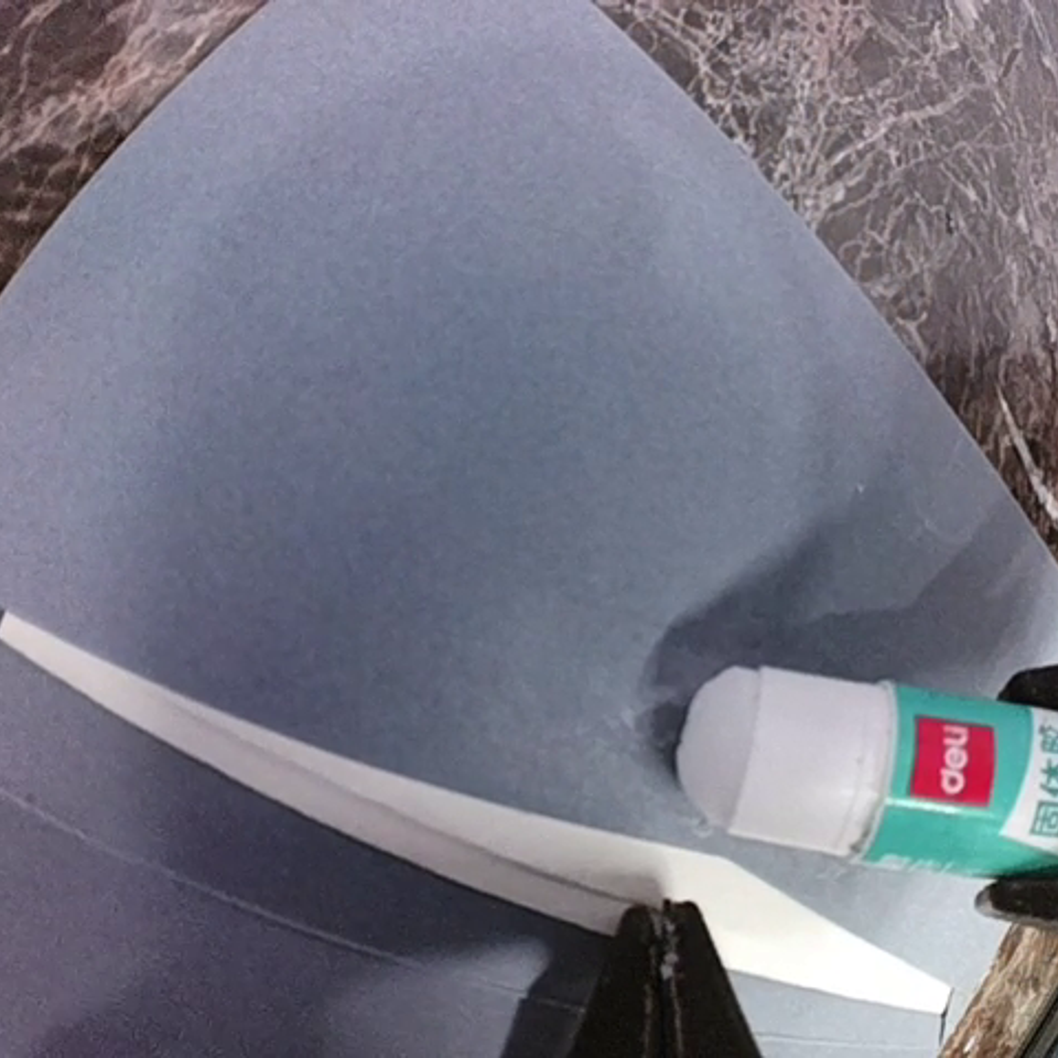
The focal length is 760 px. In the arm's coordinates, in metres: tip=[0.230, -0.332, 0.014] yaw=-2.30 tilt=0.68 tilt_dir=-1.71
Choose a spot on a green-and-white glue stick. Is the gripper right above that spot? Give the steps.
Green-and-white glue stick: at (876, 772)
Going straight down, the gripper lands at: (655, 927)
Offset right in the picture ≈ 0.012 m
Offset up in the picture ≈ 0.028 m
Picture right, in the arm's axes = (cos(yaw), sin(yaw)) = (cos(-2.30), sin(-2.30)) = (-0.666, -0.746)
Picture up, in the arm's axes = (-sin(yaw), cos(yaw)) = (0.746, -0.666)
Move = offset right × picture right + offset up × picture up = 0.012 × (-0.666, -0.746) + 0.028 × (0.746, -0.666) = (0.013, -0.028) m
Target = tip + move = (0.230, -0.332) + (0.013, -0.028) = (0.243, -0.360) m
Distance to move = √(0.013² + (-0.028)²) = 0.031 m
Lined up (within 0.02 m)? 0.031 ≥ 0.02, so no
